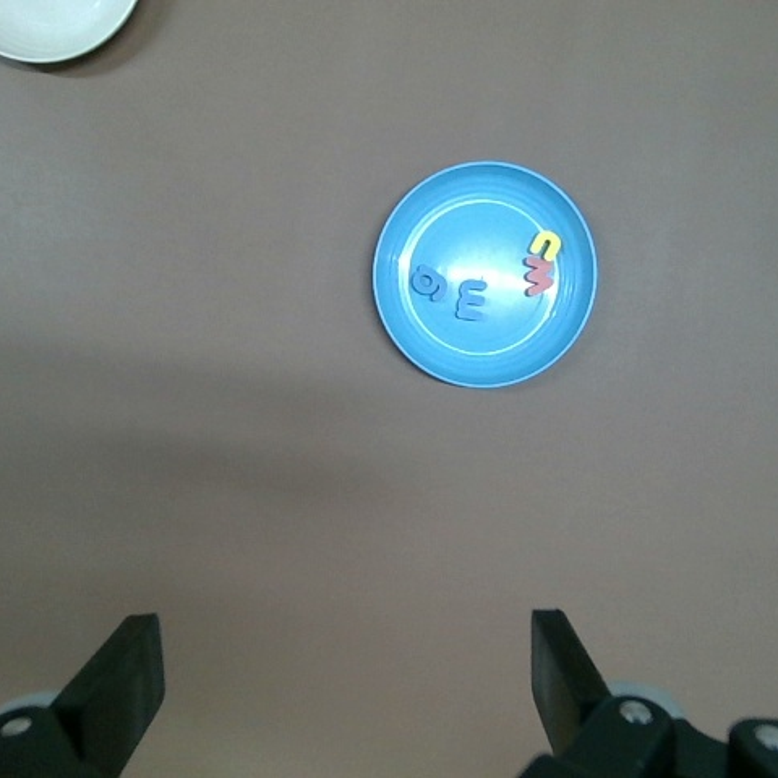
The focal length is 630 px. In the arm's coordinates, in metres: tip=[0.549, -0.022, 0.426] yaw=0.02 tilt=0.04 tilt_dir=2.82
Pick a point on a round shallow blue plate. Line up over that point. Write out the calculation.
Round shallow blue plate: at (485, 276)
Going straight down, the gripper lands at: (392, 409)
Gap right in the picture ~ 0.084 m
Gap up in the picture ~ 0.121 m
Picture right, in the arm's axes = (cos(yaw), sin(yaw)) = (cos(0.02), sin(0.02)) = (1.000, 0.020)
Picture up, in the arm's axes = (-sin(yaw), cos(yaw)) = (-0.020, 1.000)
Move = gap right * picture right + gap up * picture up = 0.084 * (1.000, 0.020) + 0.121 * (-0.020, 1.000) = (0.082, 0.123) m
Target = tip + move = (0.549, -0.022) + (0.082, 0.123) = (0.631, 0.101) m
Length of the move = sqrt(0.082**2 + 0.123**2) = 0.148 m
Lined up before the move (within 0.02 m)? 0.148 >= 0.02, so no
